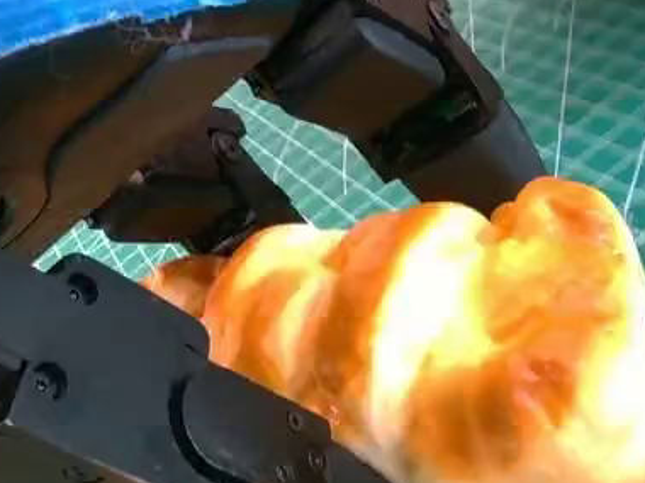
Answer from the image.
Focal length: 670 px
Estimate the camera's range to the spot at pixel (x=442, y=261). Measure in cm. approx. 10.4 centimetres
Estimate the camera's range to the spot at pixel (x=486, y=183). Measure in cm. approx. 12.8 centimetres
Estimate the camera's range to the spot at pixel (x=316, y=287). Measure in cm. approx. 11.2 centimetres
Estimate the camera's range to the spot at pixel (x=374, y=272). Measure in cm. approx. 10.6 centimetres
Estimate the camera's range to the spot at pixel (x=506, y=439). Measure in cm. approx. 9.4 centimetres
Estimate the camera's range to the spot at pixel (x=38, y=309). Measure in cm. approx. 6.8 centimetres
How far from the camera would you say the spot at pixel (x=275, y=138) is? Measure in cm. approx. 24.2 centimetres
